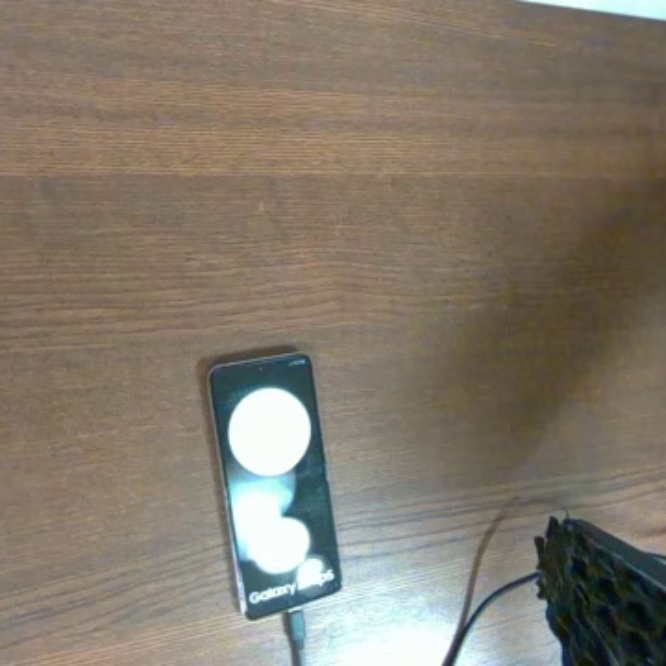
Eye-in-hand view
1. lateral delta fingertips to the phone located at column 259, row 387
Should be 0.010 meters to the left.
2. Is the phone still farther away than 0.13 meters along the line the tool tip is pointing? Return a boolean.
True
